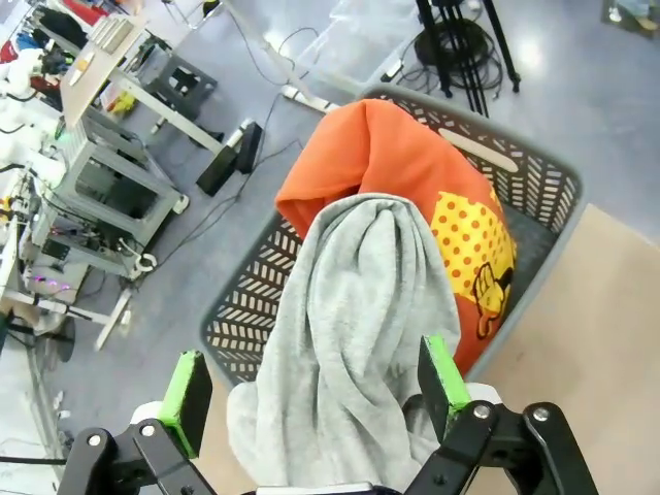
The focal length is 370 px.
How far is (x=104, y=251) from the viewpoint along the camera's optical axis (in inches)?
74.92

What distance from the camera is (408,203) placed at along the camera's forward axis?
0.25m

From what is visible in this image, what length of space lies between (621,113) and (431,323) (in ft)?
4.82

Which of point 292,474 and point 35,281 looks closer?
point 292,474

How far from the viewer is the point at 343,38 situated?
5.852 ft

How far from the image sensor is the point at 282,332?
244mm

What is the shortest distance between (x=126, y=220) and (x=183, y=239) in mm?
337

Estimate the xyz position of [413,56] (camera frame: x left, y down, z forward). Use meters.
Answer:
(-0.397, -0.965, 1.599)

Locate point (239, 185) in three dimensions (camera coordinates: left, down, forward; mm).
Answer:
(465, -371, 1874)

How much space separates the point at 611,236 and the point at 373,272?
0.867ft

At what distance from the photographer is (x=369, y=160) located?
26.7 centimetres

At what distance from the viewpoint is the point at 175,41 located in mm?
3068

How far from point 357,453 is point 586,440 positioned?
23.4cm

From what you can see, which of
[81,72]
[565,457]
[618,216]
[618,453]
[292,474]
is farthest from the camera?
[81,72]

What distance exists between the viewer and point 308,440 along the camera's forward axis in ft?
0.71

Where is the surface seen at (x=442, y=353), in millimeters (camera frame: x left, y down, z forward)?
(-39, 33, 122)

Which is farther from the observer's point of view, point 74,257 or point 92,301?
point 92,301

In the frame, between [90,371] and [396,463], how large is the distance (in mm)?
2582

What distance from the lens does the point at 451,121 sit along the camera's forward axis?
29.4cm

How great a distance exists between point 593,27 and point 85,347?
3537mm

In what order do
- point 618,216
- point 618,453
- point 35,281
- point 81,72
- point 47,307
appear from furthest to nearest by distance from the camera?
1. point 35,281
2. point 47,307
3. point 81,72
4. point 618,216
5. point 618,453

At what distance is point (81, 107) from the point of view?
1.24 metres
